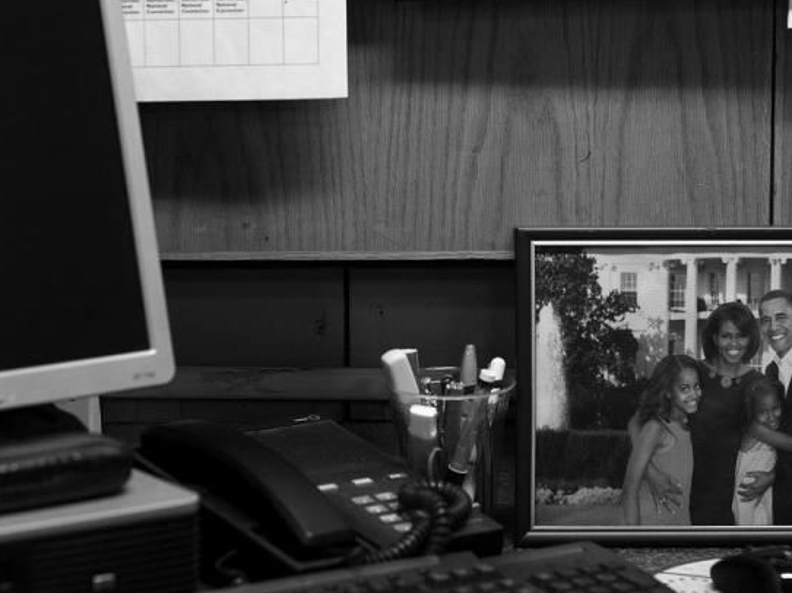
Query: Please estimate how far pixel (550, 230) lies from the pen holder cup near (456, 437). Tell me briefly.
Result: Estimated: 0.19 meters.
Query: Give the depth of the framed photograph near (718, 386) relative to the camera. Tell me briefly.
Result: It's roughly 2.10 meters from the lens.
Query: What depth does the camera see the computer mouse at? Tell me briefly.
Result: Maybe 1.86 meters.
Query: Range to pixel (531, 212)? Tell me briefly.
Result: Roughly 2.19 meters from the viewpoint.
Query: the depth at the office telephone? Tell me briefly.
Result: It's about 1.90 meters away.
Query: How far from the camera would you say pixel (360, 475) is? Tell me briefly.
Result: The camera is 2.01 meters from pixel (360, 475).
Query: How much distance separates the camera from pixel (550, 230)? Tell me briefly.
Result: The depth is 2.12 meters.
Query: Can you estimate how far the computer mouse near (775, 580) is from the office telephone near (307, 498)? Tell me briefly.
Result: Around 0.34 meters.
